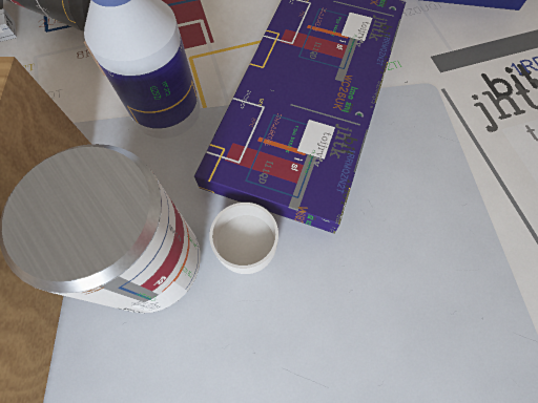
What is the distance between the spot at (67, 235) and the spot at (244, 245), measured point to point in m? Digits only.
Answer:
0.128
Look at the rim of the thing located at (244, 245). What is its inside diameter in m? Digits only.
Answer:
0.044
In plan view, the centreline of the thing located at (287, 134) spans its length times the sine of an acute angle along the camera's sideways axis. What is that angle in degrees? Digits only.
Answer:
20
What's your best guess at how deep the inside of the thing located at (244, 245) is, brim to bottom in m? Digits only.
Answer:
0.019
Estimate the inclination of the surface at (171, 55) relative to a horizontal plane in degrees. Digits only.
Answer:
90
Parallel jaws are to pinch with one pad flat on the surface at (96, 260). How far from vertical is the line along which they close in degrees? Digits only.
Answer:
0
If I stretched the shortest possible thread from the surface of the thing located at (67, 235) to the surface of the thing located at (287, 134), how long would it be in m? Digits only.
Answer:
0.031
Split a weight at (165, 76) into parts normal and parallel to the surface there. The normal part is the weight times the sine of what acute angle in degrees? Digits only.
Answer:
0
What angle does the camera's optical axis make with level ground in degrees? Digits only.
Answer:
68
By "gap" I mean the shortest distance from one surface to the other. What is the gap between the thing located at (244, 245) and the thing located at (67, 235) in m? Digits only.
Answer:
0.011
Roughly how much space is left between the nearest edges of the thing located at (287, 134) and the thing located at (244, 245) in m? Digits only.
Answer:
0.007
